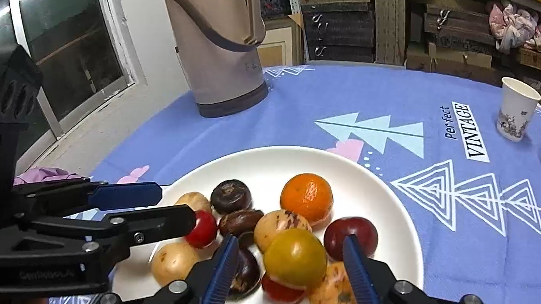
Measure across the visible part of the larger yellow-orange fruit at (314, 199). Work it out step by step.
Physical size ≈ 4.3 cm
Edges: (286, 183), (331, 210)
Size in the image = sqrt((331 - 286)^2 + (210 - 183)^2) = 52 px
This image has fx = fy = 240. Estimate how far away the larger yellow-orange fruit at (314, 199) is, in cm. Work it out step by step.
Distance from the camera = focal length * physical size / size in the image = 240 * 4.3 / 52 = 19.8 cm
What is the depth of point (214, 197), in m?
0.228
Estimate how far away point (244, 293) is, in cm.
16.7
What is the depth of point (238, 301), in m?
0.173
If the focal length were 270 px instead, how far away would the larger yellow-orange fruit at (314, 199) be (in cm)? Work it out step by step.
Distance from the camera = focal length * physical size / size in the image = 270 * 4.3 / 52 = 22.3 cm
